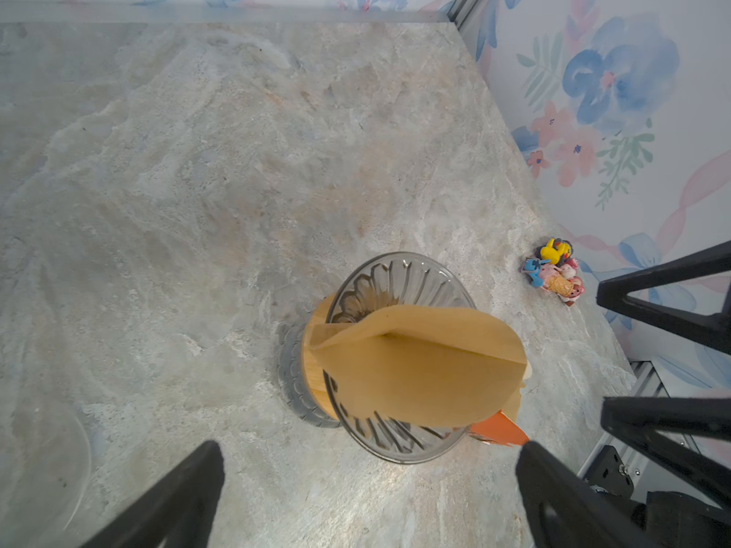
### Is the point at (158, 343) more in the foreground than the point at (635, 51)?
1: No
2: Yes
2

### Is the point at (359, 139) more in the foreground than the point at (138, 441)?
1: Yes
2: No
2

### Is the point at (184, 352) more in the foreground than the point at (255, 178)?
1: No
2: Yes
2

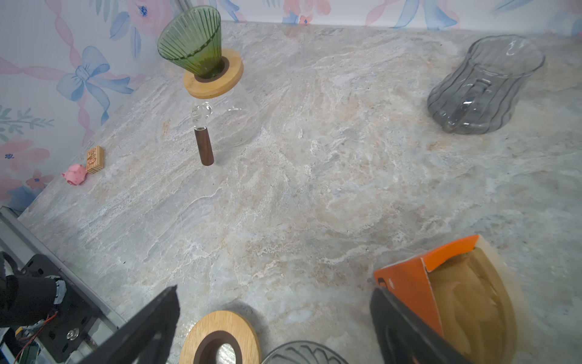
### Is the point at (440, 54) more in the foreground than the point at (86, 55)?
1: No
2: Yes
2

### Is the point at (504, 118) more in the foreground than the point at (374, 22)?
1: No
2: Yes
2

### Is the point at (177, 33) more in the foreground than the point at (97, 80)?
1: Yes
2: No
1

